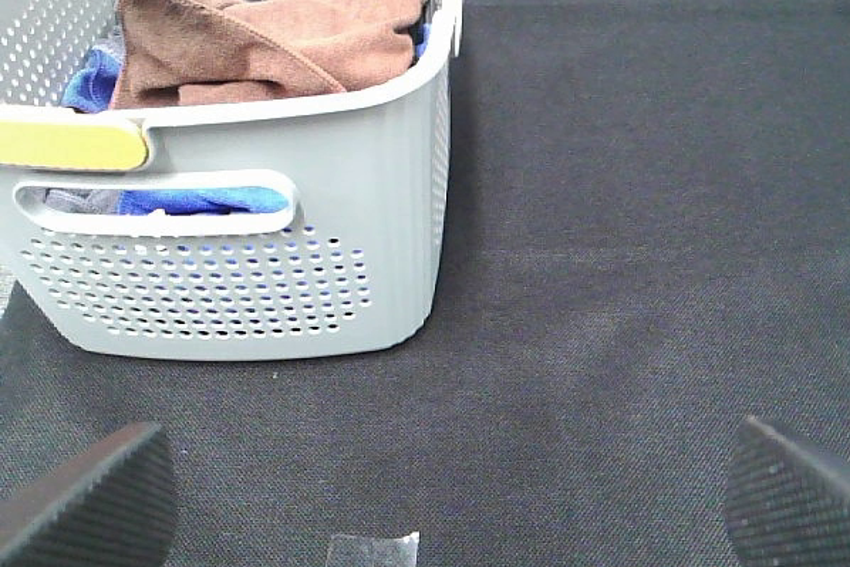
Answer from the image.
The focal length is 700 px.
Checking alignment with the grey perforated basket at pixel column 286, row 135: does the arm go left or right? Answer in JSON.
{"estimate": "left"}
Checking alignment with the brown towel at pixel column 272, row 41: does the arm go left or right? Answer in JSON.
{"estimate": "left"}
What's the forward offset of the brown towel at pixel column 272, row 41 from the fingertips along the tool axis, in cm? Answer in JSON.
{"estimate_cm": 35.4}
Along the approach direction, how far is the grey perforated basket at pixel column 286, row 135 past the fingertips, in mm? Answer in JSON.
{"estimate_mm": 182}
